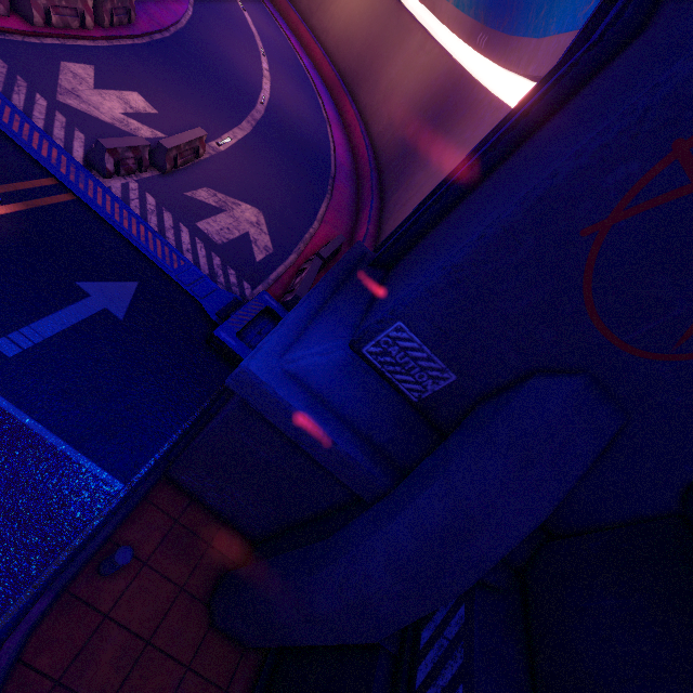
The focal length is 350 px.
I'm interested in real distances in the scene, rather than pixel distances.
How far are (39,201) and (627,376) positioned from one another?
35.5ft

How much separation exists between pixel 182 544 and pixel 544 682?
17.2 ft

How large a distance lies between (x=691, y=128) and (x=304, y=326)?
3.67 meters

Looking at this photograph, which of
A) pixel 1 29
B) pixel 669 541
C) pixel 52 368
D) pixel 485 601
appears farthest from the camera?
pixel 1 29

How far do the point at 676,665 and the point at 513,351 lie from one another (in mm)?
2948

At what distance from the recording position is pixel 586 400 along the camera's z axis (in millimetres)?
3285

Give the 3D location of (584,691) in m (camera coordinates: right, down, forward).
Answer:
(2.24, 3.24, 3.26)

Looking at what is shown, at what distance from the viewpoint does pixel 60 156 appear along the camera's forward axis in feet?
27.8

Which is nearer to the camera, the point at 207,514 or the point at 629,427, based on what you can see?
the point at 629,427

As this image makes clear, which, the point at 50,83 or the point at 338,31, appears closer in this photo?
the point at 50,83

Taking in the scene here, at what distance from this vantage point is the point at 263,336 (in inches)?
371

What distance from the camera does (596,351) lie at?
3.11 meters

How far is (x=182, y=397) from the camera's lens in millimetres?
7277

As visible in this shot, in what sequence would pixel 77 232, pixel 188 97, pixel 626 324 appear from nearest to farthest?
pixel 626 324
pixel 77 232
pixel 188 97

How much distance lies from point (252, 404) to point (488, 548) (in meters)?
2.78

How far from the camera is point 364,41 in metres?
27.5

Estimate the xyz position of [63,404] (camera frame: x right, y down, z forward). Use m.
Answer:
(-4.82, 0.99, 5.89)

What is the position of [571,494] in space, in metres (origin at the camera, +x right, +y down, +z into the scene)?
(2.65, 1.74, 4.08)

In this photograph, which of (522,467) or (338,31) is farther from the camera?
(338,31)

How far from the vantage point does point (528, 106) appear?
4309 millimetres

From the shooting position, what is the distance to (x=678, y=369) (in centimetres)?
298

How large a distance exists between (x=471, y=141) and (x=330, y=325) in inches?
451

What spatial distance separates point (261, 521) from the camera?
5.90m
